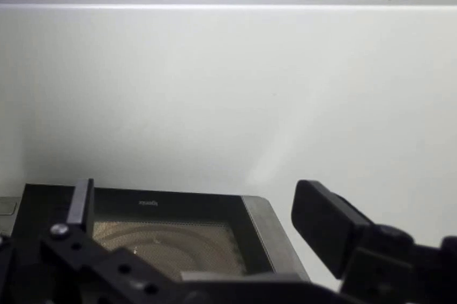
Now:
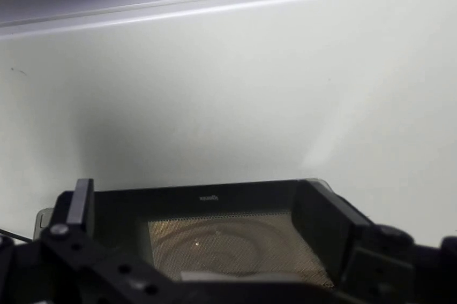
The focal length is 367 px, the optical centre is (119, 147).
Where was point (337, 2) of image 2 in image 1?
[282, 18]
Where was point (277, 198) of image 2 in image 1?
[216, 211]
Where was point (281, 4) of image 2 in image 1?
[228, 12]
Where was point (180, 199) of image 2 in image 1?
[119, 202]
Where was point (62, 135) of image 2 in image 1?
[4, 120]
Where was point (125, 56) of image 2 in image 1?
[73, 44]
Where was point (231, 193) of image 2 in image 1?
[171, 201]
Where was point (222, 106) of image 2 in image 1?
[167, 110]
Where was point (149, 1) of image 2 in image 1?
out of view
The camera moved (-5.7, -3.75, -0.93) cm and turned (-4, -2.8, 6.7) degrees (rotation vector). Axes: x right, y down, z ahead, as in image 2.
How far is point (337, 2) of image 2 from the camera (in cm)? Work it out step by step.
Match in image 1: (282, 18)
Lens distortion: small
With the camera's turn undone = (282, 18) rotated by (4, 2.8, -6.7) degrees = (290, -35)
Disparity in x = 290 − 337 = -47 px
Pixels from centre = 290 − 119 = 171 px
Depth = (focal length × move right − pixels from centre × move ahead) / disparity = (367 × (-5.7) − 171 × (-0.93)) / (-47) = (-2091.9 − (-159.03)) / (-47) = -1932.87 / (-47) = 41.1 cm
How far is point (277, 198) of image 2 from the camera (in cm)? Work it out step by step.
Match in image 1: (216, 211)
Lens distortion: small
With the camera's turn undone = (216, 211) rotated by (4, 2.8, -6.7) degrees = (240, 173)
Disparity in x = 240 − 277 = -37 px
Pixels from centre = 240 − 119 = 121 px
Depth = (focal length × move right − pixels from centre × move ahead) / disparity = (367 × (-5.7) − 121 × (-0.93)) / (-37) = (-2091.9 − (-112.53)) / (-37) = -1979.37 / (-37) = 53.5 cm
